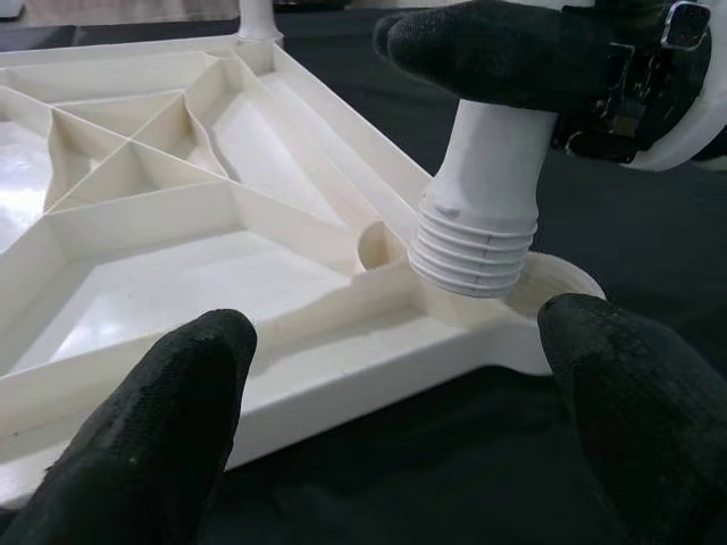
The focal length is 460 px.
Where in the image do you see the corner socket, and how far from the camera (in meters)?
(551, 284), 0.222 meters

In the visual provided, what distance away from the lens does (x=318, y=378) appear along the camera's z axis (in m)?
0.193

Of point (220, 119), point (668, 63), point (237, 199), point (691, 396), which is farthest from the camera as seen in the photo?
point (220, 119)

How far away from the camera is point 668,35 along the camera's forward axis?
0.444ft

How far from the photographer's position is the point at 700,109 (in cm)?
14.6

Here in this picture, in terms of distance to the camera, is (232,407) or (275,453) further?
(275,453)

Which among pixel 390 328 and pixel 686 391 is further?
pixel 390 328

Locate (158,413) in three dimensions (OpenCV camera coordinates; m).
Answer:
(-0.029, 0.020, 0.064)

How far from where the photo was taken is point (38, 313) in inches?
9.18

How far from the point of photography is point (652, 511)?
0.064 meters

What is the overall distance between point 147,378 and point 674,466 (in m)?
0.075

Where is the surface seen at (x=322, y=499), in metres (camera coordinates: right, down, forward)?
(-0.019, 0.094, 0.189)

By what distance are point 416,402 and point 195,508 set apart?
0.537ft

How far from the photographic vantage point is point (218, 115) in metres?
0.408

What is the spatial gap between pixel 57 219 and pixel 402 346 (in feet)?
0.655

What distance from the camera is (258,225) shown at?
28.6cm

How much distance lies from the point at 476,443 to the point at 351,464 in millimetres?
58

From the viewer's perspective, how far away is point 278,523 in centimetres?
18.2
